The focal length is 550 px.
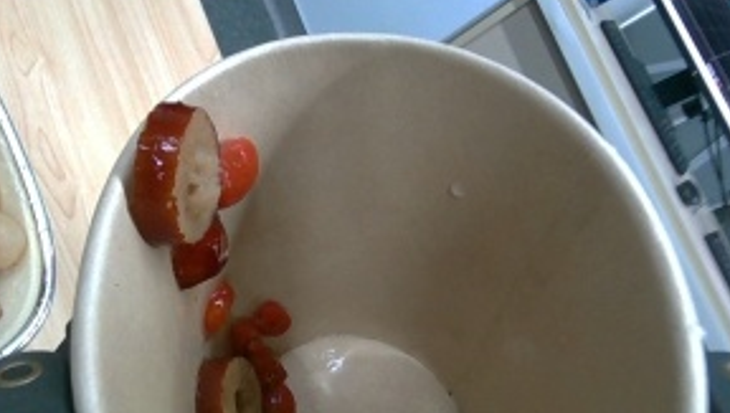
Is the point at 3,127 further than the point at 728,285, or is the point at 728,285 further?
the point at 728,285

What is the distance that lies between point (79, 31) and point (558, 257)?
0.395m

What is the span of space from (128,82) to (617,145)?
3.678 ft

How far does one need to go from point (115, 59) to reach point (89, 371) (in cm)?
39.0

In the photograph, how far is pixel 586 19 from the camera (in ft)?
4.557

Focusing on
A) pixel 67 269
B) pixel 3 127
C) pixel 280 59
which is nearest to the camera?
pixel 280 59

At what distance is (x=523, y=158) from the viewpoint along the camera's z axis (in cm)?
9.4

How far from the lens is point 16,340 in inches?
6.02

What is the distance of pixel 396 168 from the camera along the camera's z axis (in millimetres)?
112

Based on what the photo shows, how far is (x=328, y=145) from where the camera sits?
4.22 inches

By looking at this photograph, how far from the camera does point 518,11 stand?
54.93 inches

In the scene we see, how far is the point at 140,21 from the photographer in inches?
17.02

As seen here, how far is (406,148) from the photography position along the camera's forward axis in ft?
0.354

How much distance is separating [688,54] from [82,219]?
1.686 metres

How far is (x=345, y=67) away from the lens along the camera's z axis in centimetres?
9.5

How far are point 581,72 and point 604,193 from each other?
1328mm

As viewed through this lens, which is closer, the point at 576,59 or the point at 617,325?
the point at 617,325

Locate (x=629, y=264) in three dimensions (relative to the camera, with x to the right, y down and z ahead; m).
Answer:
(0.036, 0.008, 0.080)

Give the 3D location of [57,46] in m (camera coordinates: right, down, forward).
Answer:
(-0.211, -0.110, 0.359)

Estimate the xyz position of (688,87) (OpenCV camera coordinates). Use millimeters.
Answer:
(920, -339, 1708)

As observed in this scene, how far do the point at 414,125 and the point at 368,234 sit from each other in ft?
0.115

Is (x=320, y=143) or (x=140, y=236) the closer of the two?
(x=140, y=236)

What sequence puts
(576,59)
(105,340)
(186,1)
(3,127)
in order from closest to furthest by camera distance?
1. (105,340)
2. (3,127)
3. (186,1)
4. (576,59)
